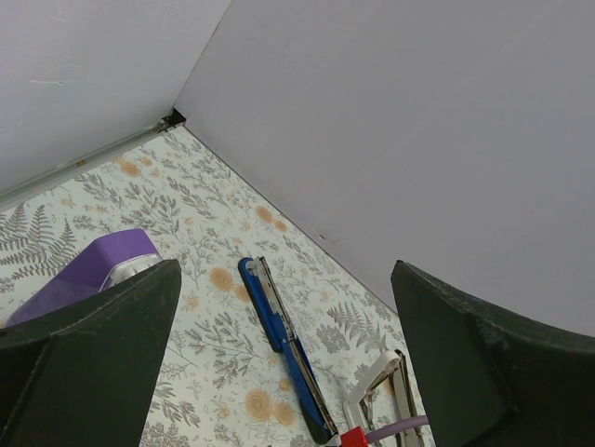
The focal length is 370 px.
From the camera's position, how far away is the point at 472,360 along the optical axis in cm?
8.6

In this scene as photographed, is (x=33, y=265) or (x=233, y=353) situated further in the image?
(x=233, y=353)

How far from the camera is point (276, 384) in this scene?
1.626 feet

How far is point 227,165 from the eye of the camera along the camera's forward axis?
0.736m

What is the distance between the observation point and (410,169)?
66.6 centimetres

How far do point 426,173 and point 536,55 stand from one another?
23.5 centimetres

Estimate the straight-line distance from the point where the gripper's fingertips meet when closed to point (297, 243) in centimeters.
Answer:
57.4

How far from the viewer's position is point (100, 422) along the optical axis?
88mm

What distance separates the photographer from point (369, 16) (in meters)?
0.571

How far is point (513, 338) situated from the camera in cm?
7.3

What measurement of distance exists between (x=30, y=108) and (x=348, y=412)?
56.1cm

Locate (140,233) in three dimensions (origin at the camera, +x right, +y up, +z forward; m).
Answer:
(-0.107, -0.005, 0.261)

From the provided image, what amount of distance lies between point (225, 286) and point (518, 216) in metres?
0.528

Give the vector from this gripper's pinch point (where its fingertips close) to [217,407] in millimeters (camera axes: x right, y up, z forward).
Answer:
(-85, -194, 276)

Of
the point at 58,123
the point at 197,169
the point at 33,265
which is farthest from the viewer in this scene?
the point at 197,169

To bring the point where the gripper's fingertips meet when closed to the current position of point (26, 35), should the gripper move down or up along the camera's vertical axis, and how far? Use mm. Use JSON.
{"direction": "up", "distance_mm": 187}

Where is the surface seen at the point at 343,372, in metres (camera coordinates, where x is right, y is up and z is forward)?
(0.086, -0.236, 0.589)

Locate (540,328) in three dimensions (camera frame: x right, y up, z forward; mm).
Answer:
(57, -23, 82)

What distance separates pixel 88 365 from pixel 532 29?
67.6cm

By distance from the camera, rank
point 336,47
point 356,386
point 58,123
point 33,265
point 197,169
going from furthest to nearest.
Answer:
1. point 197,169
2. point 336,47
3. point 356,386
4. point 58,123
5. point 33,265

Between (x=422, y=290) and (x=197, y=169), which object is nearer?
(x=422, y=290)

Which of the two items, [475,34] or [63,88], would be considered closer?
[63,88]

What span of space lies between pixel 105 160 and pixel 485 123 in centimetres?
60.8

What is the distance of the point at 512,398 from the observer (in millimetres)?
71

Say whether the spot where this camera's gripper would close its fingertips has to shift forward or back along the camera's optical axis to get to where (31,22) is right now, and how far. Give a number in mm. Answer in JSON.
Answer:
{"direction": "forward", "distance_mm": 164}

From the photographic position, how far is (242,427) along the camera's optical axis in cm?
42.9
